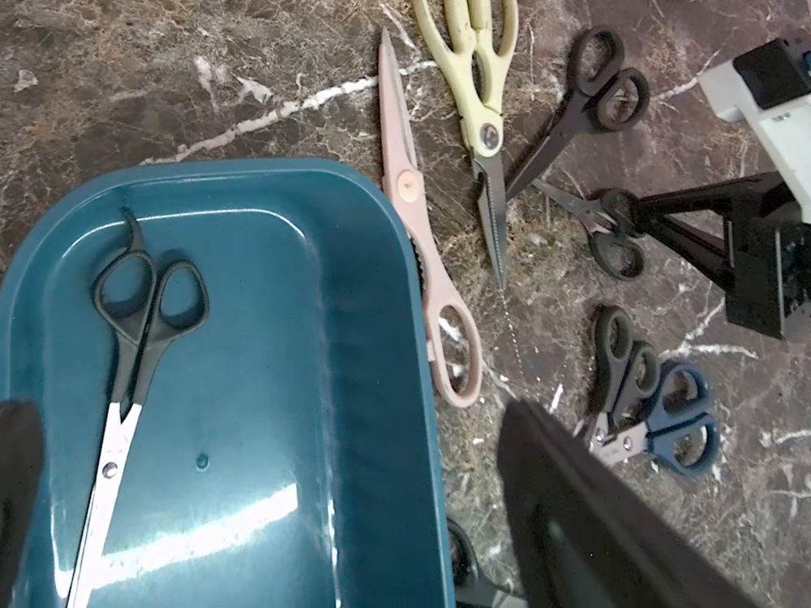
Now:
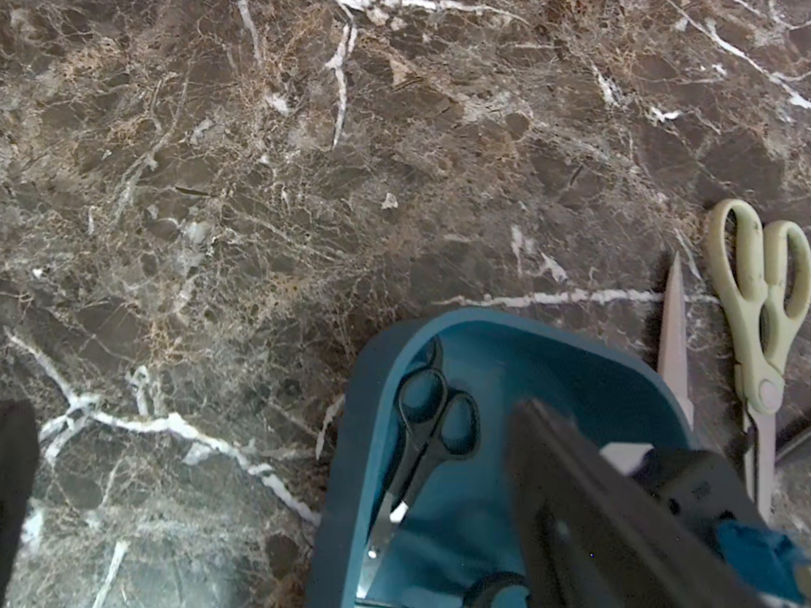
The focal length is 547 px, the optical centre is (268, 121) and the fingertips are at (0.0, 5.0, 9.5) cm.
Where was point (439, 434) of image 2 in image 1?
[159, 316]
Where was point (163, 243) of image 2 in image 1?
out of view
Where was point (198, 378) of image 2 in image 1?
out of view
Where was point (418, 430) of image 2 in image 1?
[130, 323]
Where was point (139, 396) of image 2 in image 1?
out of view
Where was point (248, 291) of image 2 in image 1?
out of view
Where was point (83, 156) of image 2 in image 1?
out of view
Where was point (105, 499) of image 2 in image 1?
out of view
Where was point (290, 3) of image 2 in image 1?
out of view
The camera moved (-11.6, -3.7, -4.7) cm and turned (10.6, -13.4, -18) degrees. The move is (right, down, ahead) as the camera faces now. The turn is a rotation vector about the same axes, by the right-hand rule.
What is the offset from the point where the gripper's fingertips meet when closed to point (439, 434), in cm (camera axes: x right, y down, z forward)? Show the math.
In image 1: (159, 316)
Lens distortion: small
Corrected for the turn = (159, 316) rotated by (-10.6, 13.4, 18) degrees = (209, 403)
Disparity in x = 209 − 439 = -230 px
Pixels from centre = 209 − 268 = -59 px
Depth = (focal length × move right − pixels from centre × move ahead) ÷ disparity = (547 × (-11.6) − (-59) × (-4.7)) ÷ (-230) = (-6345.2 − 277.3) ÷ (-230) = -6622.5 ÷ (-230) = 28.8 cm
Right of the camera ≈ 9.1 cm
Down from the camera ≈ 15.5 cm
Offset = (right, down, depth) − fingertips = (9.1, 15.5, 28.8) − (0.0, 5.0, 9.5) = (9.1, 10.5, 19.3) cm
Between the fingers? no
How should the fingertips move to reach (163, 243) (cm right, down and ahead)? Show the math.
In image 1: out of view, so can't triangulate
Estimated depth ≈ 27.5 cm
Right of the camera ≈ -5.3 cm
Down from the camera ≈ 5.8 cm
Offset = (right, down, depth) − fingertips = (-5.3, 5.8, 27.5) − (0.0, 5.0, 9.5) = (-5.3, 0.8, 18.0) cm
Between the fingers? no
